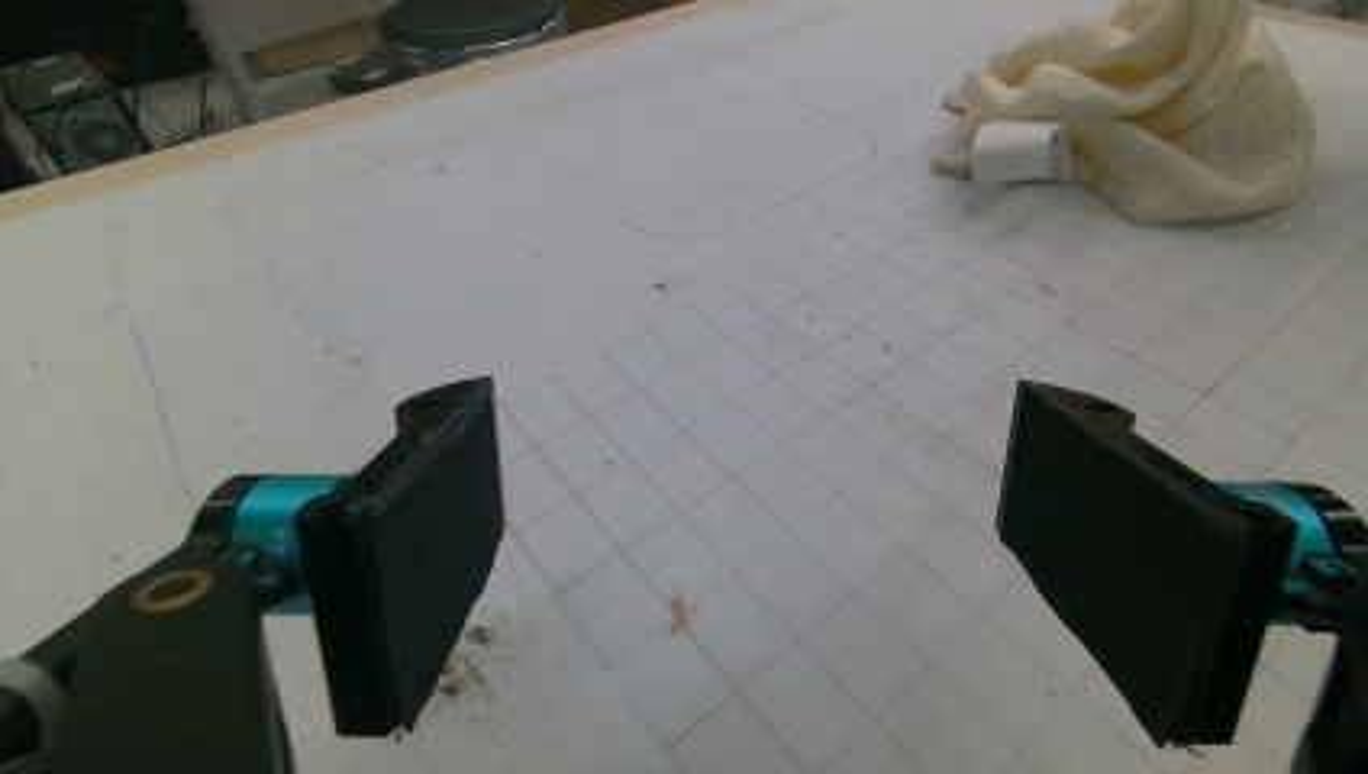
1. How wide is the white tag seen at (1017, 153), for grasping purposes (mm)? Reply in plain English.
Edge to edge, the white tag seen at (1017, 153) spans 25 millimeters.
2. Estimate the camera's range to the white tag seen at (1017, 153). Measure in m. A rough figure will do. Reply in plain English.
From the lens, the white tag seen at (1017, 153) is about 0.30 meters away.
